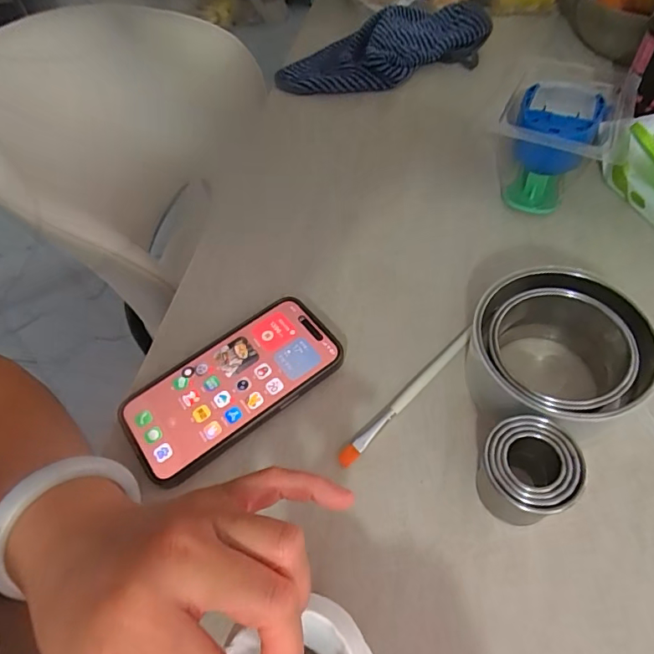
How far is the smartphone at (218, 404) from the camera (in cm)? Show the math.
Edges: (137, 458), (324, 323)
Physical span parallel to the image plane: about 17.2 cm
Span in the image = sqrt((324 - 137)^2 + (458 - 323)^2) = 231 px
Focal length: about 480 px
Depth = focal length * physical span / span in the image = 480 * 17.2 / 231 = 35.7 cm
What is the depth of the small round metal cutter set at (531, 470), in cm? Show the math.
Edges: (476, 470), (586, 470)
Physical span parallel to the image plane: about 6.6 cm
Span in the image = 586 - 476 = 110 px
Depth = focal length * physical span / span in the image = 480 * 6.6 / 110 = 28.8 cm
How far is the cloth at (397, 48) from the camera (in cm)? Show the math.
Edges: (274, 78), (491, 21)
Physical span parallel to the image plane: about 28.4 cm
Span in the image = sqrt((491 - 274)^2 + (78 - 21)^2) = 224 px
Depth = focal length * physical span / span in the image = 480 * 28.4 / 224 = 60.9 cm
